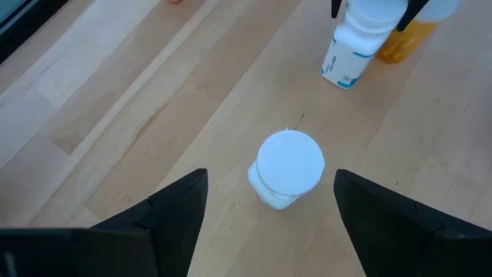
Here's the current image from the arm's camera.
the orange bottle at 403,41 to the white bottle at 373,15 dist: 3.1 in
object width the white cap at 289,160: 1.5 in
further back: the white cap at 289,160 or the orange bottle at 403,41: the orange bottle
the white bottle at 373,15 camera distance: 6.8 in
